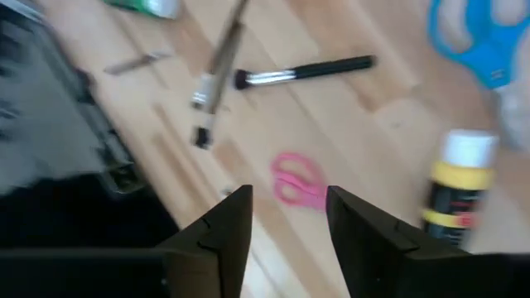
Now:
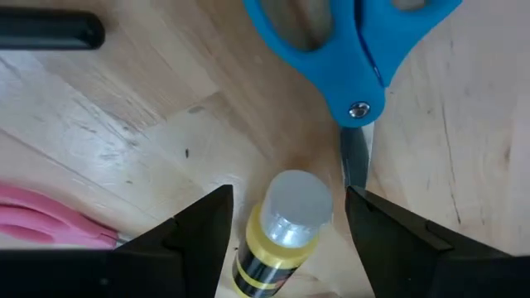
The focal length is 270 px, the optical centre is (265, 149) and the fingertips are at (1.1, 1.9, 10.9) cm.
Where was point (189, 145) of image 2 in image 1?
[397, 119]
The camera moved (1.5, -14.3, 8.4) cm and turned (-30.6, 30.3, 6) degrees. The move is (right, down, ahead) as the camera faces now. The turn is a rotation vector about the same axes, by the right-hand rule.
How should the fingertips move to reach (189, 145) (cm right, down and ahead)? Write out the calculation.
Match in image 1: (397, 119)
Lens distortion: small
Corrected for the turn = (397, 119) rotated by (30.6, -30.3, -6) degrees = (241, -52)
Shift in y = -52 - 145 = -197 px
Pixels from centre = -52 - 149 = -201 px
Depth = (focal length * move down - pixels from centre * move ahead) / shift = (270 * (-14.3) - (-201) * 8.4) / (-197) = (-3861 - (-1688.4)) / (-197) = -2172.6 / (-197) = 11.0 cm
Right of the camera = (x - centre x) * depth / focal length = (189 - 265) * 11.0 / 270 = -3.1 cm
Down from the camera = (y - centre y) * depth / focal length = (145 - 149) * 11.0 / 270 = -0.2 cm
From the fingertips = (right, down, depth) - fingertips = (-3.1, -0.2, 11.0) - (1.1, 1.9, 10.9) = (-4.2, -2.1, 0.1) cm
Between the fingers? no
